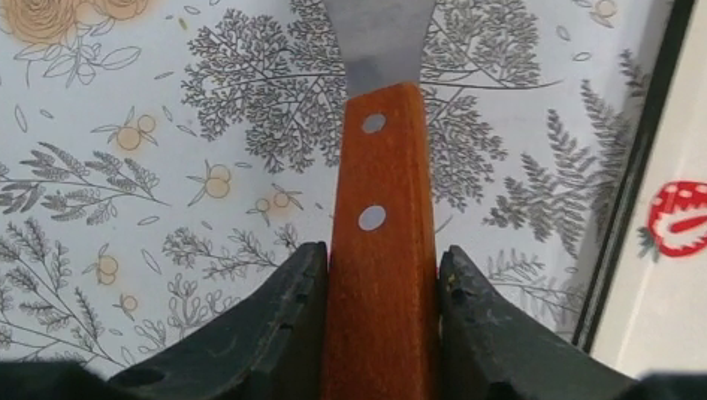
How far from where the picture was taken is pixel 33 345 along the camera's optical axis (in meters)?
0.317

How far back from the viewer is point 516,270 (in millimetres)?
267

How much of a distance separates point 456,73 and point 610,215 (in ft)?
0.276

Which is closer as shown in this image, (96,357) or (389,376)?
(389,376)

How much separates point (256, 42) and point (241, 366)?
0.223 m

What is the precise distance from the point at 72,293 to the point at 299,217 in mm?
117

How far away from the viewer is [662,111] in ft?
0.771

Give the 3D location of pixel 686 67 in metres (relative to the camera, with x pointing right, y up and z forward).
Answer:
(0.131, 0.052, 0.242)

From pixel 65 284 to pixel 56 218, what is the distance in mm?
31

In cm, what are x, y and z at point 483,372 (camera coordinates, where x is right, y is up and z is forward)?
(1.6, -2.1, 7.7)

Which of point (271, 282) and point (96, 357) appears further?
point (96, 357)

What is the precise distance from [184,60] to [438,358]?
211 mm

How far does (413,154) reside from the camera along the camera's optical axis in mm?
143

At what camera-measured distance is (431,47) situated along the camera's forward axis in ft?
0.871

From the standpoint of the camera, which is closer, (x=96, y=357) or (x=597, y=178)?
(x=597, y=178)

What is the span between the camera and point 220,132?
0.946 ft

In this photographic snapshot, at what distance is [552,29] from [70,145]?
0.727 feet

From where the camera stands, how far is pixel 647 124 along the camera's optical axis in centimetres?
23.7

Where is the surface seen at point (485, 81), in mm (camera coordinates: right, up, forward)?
(55, 49, 263)

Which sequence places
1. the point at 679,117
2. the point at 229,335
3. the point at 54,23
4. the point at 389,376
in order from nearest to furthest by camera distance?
1. the point at 229,335
2. the point at 389,376
3. the point at 679,117
4. the point at 54,23

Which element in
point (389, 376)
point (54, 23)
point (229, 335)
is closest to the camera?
point (229, 335)

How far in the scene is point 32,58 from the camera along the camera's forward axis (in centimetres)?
30.4

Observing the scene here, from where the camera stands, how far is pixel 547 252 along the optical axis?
0.865 feet
